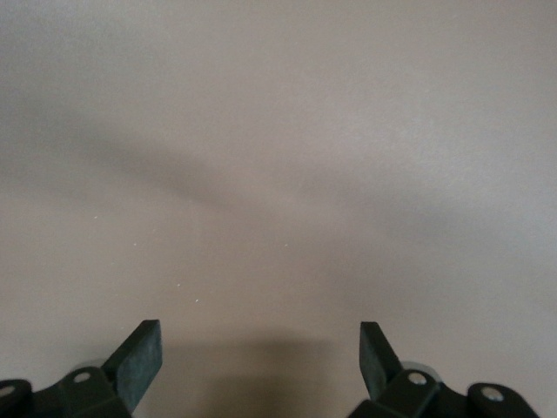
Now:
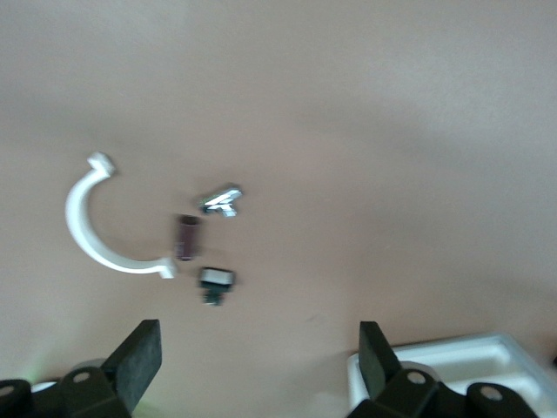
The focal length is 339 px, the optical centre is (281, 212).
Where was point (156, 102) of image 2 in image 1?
out of view
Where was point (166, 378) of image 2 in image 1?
out of view
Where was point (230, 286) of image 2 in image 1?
out of view
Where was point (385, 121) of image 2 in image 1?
[182, 106]
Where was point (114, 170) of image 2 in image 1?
out of view
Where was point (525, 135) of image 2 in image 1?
[392, 161]
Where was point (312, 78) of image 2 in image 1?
[52, 14]
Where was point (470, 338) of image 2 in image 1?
out of view
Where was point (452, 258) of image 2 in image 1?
[296, 327]
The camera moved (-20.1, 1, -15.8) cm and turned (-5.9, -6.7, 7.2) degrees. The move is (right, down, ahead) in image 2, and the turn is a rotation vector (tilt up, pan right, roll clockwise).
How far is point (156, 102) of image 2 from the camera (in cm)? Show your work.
Match in image 1: out of view, so can't triangulate
Estimated depth ≈ 42.0 cm
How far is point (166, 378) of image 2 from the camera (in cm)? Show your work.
Match in image 1: out of view, so can't triangulate
Estimated depth ≈ 61.9 cm
